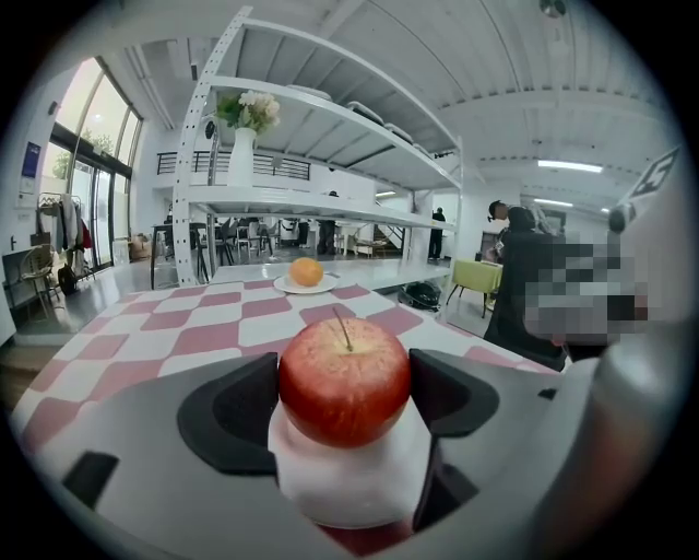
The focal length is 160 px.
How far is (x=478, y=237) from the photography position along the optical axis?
14.665 ft

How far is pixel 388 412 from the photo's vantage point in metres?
0.061

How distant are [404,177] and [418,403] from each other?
68.38 inches

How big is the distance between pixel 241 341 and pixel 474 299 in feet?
11.900

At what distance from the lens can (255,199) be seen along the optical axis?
18.32 inches

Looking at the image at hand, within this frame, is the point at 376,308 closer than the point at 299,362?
No

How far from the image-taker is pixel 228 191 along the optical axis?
41.1cm

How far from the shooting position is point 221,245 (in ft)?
6.706

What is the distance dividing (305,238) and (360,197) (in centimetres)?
223.7

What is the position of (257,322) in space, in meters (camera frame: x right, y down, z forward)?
(-0.136, 0.068, 0.223)

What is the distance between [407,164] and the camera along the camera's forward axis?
104.7 cm

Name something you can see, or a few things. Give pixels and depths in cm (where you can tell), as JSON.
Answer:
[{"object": "plate", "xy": [351, 486]}, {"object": "apple", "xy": [343, 381], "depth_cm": 6.3}]

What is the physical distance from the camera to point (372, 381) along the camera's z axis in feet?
0.208

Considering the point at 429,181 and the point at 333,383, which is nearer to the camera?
the point at 333,383

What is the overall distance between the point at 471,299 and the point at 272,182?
6.801 meters

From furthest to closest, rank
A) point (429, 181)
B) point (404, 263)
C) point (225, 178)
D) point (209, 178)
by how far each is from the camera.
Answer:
point (225, 178), point (404, 263), point (429, 181), point (209, 178)

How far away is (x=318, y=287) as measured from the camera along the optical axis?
0.374m

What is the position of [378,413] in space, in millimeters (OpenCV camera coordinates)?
(13, 60, 59)
